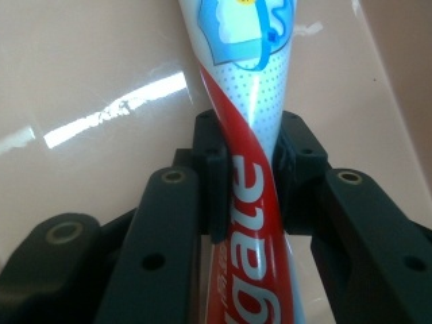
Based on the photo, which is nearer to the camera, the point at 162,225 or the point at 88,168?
the point at 162,225

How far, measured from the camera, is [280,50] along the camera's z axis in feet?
0.277

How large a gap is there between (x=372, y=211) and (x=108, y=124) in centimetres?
9.4

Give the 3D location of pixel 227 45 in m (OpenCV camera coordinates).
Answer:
(0.003, -0.033, 0.083)

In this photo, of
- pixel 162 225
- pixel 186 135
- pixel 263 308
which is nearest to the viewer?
pixel 162 225

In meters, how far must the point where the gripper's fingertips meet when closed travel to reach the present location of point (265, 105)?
0.025

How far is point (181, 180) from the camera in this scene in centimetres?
7.8

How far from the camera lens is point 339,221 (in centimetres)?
6.8

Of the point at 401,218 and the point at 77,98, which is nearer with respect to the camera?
the point at 401,218

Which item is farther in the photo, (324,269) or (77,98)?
(77,98)

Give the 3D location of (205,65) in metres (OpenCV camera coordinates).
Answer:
(-0.003, -0.029, 0.088)

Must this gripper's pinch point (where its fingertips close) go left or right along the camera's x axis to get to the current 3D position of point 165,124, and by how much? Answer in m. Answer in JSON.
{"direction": "left", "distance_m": 0.028}

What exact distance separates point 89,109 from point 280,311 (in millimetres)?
98

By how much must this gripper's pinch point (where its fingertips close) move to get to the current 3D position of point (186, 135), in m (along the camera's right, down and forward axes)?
(-0.020, -0.006, 0.012)

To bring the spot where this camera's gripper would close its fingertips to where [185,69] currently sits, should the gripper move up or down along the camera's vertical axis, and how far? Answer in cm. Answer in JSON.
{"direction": "up", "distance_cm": 3.3}

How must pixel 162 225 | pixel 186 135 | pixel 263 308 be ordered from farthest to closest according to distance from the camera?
pixel 186 135, pixel 263 308, pixel 162 225

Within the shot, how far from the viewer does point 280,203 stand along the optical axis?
0.304 ft

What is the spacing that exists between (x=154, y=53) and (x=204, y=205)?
6.6cm

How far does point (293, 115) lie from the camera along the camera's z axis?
10.4 centimetres

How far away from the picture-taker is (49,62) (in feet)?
0.362

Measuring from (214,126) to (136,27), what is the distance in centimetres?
5.3

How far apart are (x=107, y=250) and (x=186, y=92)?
0.235ft

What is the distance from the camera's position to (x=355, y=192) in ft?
0.236

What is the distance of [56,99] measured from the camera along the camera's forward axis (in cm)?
11.1

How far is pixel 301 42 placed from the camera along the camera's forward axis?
12.1 cm

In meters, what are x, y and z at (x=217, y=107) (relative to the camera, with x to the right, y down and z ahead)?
(0.001, -0.017, 0.090)

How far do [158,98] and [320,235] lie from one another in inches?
3.08
